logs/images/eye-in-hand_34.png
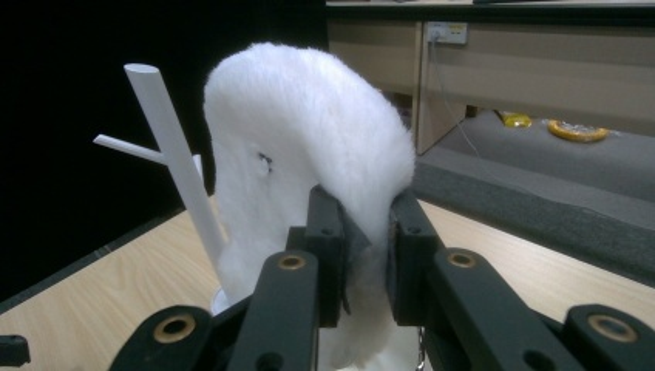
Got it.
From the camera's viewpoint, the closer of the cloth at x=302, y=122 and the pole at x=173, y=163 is the cloth.
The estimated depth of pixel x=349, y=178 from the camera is 3 inches.
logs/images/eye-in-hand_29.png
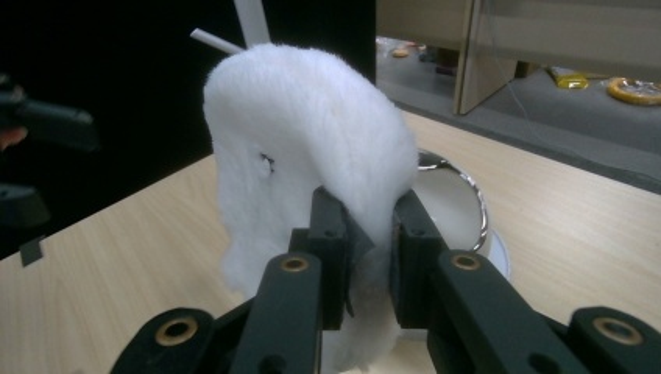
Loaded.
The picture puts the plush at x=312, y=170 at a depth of 4 inches.
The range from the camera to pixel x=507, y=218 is 14 inches.
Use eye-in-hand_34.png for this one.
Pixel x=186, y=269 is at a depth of 17 inches.
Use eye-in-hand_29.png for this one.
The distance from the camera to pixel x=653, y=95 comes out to 67 inches.
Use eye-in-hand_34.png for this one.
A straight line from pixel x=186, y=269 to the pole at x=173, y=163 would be 8 inches long.
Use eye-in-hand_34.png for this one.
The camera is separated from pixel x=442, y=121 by 76 inches.
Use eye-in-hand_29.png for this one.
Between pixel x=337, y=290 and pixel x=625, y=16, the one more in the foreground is pixel x=337, y=290.
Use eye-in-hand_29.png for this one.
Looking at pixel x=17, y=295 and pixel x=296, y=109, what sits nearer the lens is pixel x=296, y=109.
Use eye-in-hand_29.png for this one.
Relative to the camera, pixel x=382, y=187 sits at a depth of 3 inches.
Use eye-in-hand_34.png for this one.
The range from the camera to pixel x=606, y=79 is 47 inches.
